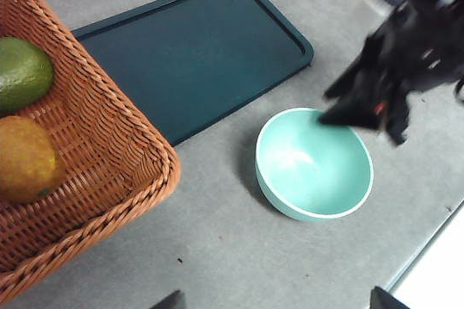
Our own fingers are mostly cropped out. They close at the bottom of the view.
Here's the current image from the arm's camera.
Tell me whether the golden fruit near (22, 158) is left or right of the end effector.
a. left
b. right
a
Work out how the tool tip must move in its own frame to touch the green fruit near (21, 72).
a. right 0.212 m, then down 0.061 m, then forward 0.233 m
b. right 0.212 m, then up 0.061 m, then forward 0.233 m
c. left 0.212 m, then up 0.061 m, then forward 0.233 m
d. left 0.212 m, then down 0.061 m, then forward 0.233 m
c
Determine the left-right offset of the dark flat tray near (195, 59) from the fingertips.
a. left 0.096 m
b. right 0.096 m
a
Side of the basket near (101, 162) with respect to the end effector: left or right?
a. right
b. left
b
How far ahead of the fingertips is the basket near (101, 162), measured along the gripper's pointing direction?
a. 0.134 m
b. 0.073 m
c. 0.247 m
c
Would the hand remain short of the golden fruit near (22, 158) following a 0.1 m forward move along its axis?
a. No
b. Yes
b
